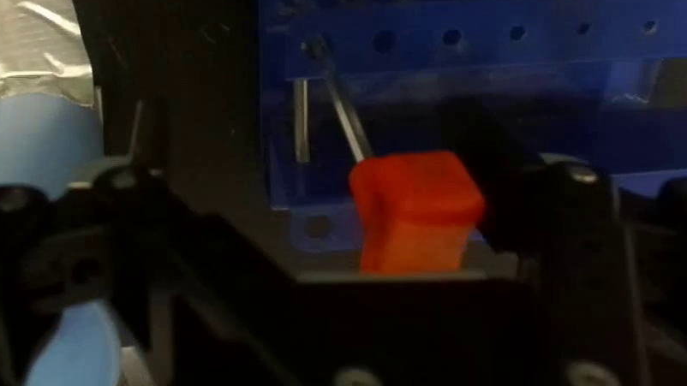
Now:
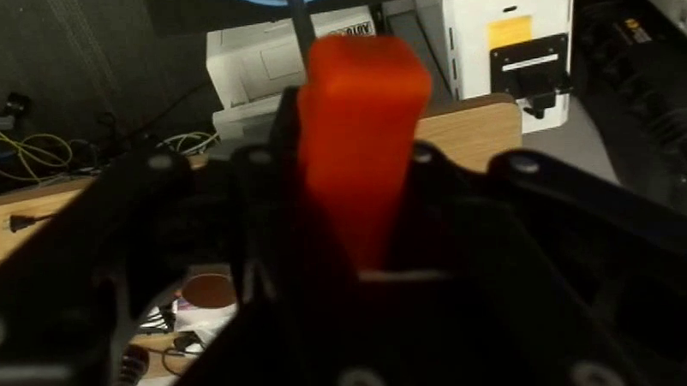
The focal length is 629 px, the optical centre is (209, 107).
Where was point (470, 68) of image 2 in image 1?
hidden
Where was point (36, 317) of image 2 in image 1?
on the gripper
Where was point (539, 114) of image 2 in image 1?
hidden
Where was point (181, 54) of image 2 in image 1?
hidden
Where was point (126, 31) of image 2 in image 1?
hidden
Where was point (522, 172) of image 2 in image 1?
on the gripper
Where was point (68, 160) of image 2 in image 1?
out of view
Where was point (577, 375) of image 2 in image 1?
on the gripper
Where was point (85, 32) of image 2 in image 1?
out of view
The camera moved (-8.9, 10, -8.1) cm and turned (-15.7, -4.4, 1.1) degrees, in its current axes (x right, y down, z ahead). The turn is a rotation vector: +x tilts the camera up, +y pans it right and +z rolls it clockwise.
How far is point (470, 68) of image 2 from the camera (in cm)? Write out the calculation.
Same point in image 1: hidden, so can't triangulate
Depth ≈ 134.1 cm
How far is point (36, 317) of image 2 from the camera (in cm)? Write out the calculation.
Same point in image 1: it moves with the camera, so can't triangulate
Depth ≈ 8.4 cm
